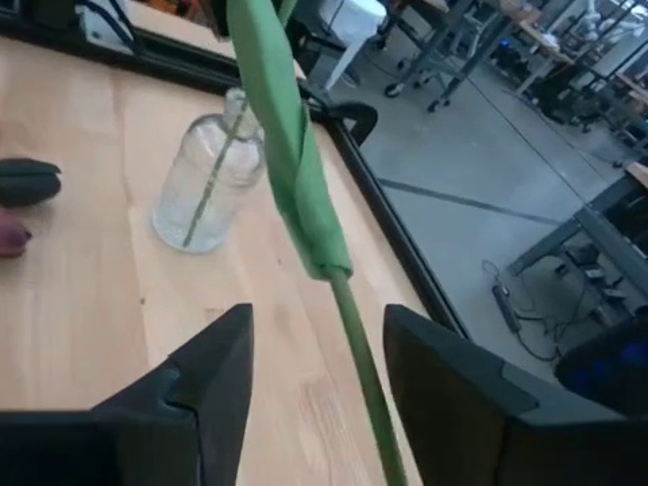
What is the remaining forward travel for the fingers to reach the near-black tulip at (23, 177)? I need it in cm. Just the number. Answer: 18.8
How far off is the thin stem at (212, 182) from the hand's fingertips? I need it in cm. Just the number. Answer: 21.8
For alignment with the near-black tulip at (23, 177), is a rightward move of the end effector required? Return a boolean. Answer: False
